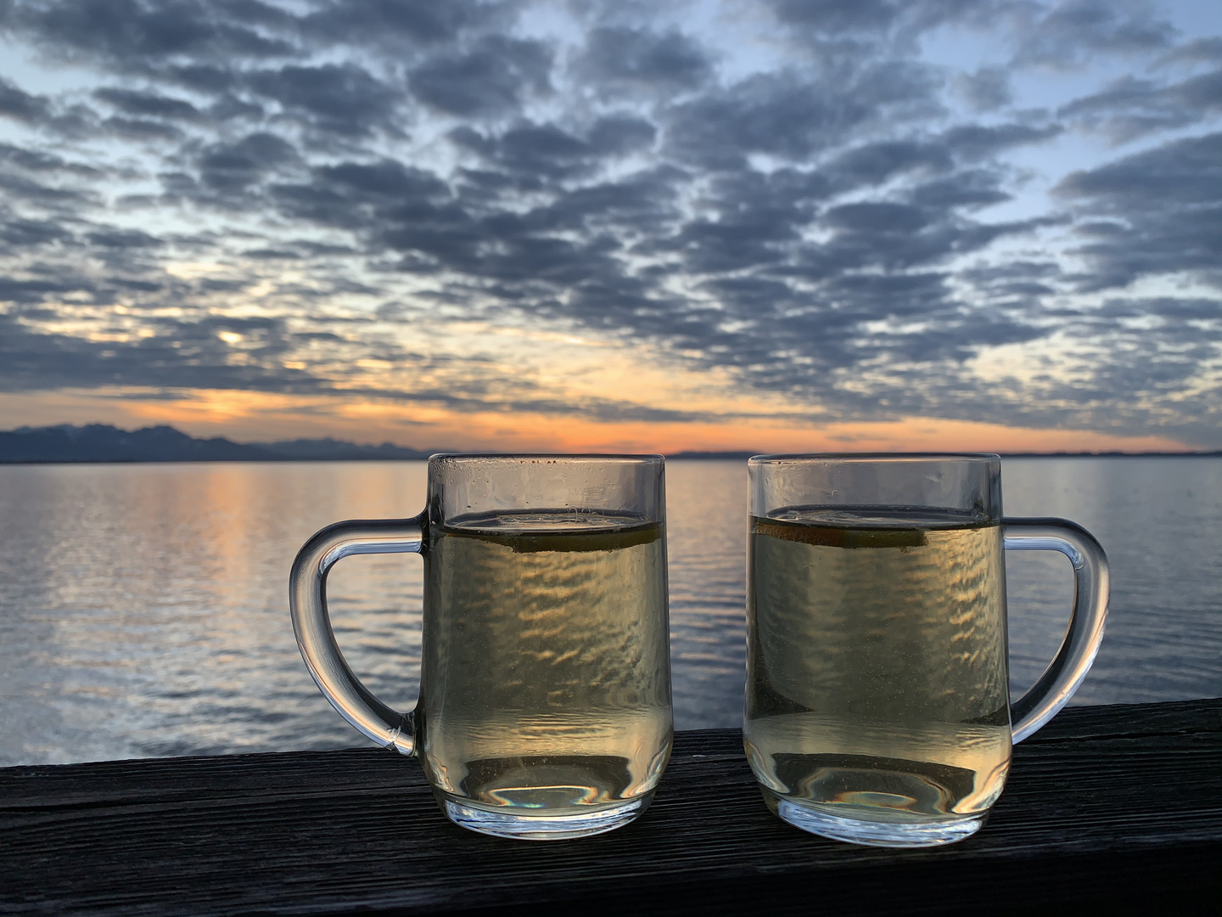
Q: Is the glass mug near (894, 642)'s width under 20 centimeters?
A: yes
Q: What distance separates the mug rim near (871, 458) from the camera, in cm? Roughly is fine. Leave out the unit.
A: 29
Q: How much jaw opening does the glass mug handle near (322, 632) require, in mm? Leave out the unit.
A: 43
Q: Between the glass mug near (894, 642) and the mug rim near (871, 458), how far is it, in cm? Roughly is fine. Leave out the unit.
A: 5
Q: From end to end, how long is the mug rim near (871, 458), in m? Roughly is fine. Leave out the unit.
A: 0.07
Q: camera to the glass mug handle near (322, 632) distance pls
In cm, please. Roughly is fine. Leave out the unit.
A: 29
